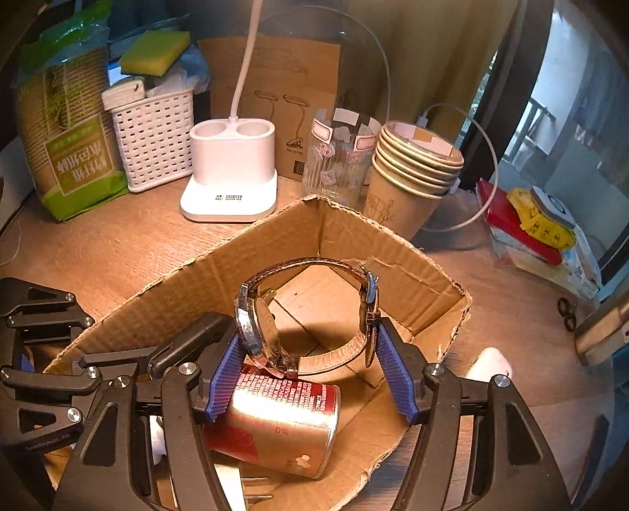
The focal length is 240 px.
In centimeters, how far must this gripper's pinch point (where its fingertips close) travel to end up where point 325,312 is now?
5.3

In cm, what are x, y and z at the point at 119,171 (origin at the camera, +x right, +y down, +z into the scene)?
(-24.2, -10.9, 22.2)

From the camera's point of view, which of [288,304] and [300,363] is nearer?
[300,363]

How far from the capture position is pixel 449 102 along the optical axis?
0.25m

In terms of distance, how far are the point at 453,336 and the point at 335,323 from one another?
0.09 metres

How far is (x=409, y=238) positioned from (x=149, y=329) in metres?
0.22

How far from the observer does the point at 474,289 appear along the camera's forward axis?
0.720 ft

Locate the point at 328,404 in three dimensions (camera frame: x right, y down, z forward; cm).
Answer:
(0.8, 6.5, 9.3)

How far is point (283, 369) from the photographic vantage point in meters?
0.10

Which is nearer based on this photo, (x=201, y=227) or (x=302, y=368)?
(x=302, y=368)

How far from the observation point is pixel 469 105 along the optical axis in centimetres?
23.5

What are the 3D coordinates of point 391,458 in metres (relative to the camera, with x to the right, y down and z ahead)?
(0.056, 0.139, 0.117)

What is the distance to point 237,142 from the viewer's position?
0.21 m

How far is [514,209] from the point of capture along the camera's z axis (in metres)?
0.27

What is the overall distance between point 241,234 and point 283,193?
0.15 metres

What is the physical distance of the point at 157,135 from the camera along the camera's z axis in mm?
204

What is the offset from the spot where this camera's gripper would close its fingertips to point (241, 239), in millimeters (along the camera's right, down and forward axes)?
(-41, -47, 6)

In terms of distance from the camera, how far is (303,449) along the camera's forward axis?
79mm

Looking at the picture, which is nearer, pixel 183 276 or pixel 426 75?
pixel 183 276

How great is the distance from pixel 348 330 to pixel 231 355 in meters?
0.10

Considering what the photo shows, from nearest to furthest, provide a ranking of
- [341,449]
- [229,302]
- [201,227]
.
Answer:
[341,449], [229,302], [201,227]

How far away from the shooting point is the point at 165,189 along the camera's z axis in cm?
25.0

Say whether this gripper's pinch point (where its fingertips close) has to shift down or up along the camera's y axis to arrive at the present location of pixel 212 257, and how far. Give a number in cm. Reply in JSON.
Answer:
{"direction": "up", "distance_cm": 3.6}

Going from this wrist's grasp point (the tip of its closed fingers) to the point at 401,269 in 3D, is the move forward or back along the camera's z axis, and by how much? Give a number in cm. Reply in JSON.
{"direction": "forward", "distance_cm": 2.7}

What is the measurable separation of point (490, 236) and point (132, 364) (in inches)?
16.00

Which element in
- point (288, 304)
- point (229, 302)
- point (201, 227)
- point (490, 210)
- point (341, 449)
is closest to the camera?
point (341, 449)

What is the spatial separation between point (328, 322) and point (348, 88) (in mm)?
266
